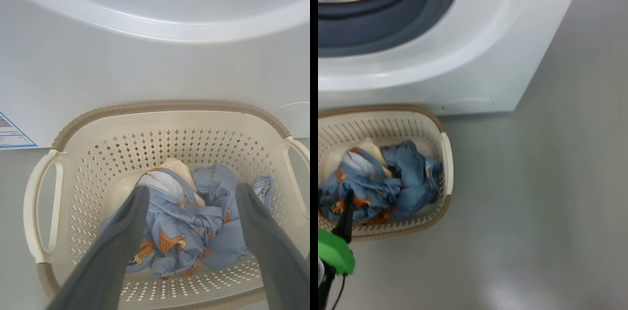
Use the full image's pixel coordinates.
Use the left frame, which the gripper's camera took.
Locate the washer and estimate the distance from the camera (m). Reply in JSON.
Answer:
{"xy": [136, 63], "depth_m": 0.229}

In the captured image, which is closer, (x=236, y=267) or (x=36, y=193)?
(x=36, y=193)

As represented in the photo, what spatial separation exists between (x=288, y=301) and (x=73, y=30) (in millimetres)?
228

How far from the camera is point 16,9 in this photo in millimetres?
179

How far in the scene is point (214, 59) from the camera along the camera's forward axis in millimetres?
223

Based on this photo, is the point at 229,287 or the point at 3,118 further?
the point at 3,118

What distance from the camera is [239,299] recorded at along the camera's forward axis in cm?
19.8

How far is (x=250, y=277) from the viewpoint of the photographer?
0.789 ft

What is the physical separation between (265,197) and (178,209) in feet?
0.385

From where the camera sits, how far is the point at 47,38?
20.3 cm

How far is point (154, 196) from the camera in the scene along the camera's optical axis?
279 millimetres

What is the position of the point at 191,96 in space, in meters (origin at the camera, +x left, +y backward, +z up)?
(-0.046, -0.279, 0.074)

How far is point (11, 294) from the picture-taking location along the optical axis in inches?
12.84

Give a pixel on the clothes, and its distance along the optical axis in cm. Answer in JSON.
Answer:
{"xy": [198, 219], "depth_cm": 27.2}

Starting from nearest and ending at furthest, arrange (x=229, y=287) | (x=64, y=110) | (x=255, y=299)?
1. (x=255, y=299)
2. (x=229, y=287)
3. (x=64, y=110)

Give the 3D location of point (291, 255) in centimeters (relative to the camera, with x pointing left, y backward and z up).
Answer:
(-3.9, -5.8, -2.9)

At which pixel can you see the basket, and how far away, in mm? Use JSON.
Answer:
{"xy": [172, 106], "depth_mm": 286}

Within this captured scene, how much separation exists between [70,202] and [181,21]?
0.732 feet

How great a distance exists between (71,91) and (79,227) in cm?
15.6

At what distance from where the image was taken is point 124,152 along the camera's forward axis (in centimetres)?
34.5
